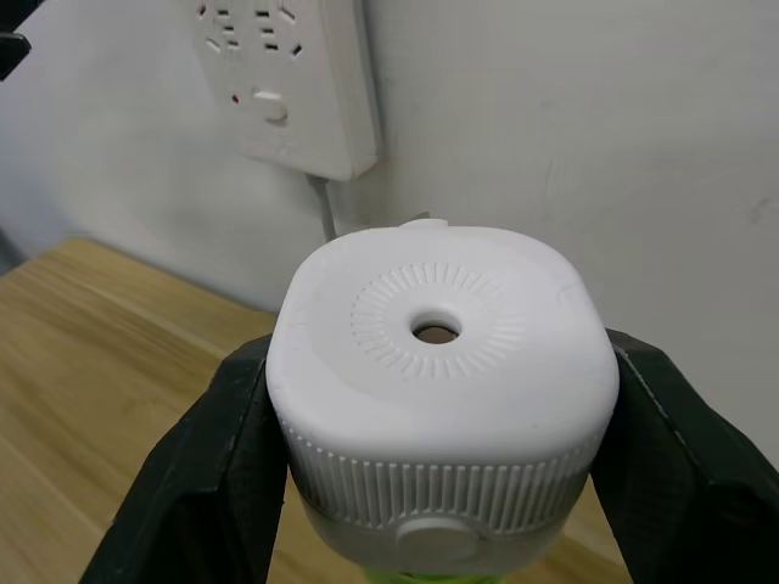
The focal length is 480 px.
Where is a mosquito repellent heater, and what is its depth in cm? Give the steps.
Pixel: (442, 368)
Edge pixels: (272, 397), (616, 397)
Size in the image = 616 - 272 = 344 px
Actual size ~ 5.1 cm
Distance = focal length * actual size / size in the image = 480 * 5.1 / 344 = 7.1 cm
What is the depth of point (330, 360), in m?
0.073
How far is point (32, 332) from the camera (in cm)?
45.1
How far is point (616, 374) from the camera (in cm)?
7.3
